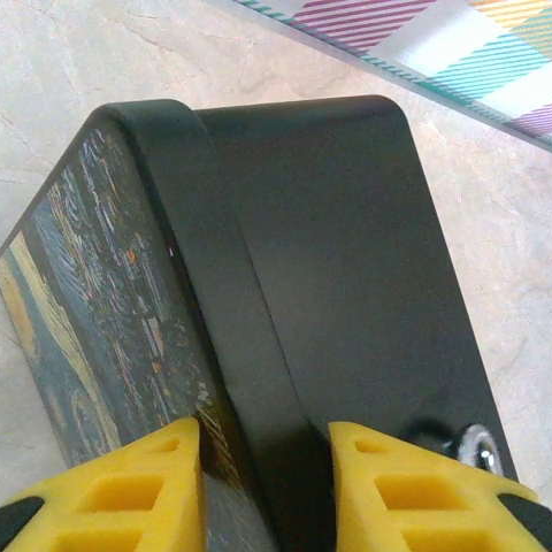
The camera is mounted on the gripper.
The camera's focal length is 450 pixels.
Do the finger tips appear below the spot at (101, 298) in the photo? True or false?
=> true
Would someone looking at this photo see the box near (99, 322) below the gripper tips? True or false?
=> false
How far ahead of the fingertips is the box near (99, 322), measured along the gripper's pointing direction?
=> 3.0 centimeters
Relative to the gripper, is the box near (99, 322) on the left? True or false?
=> true
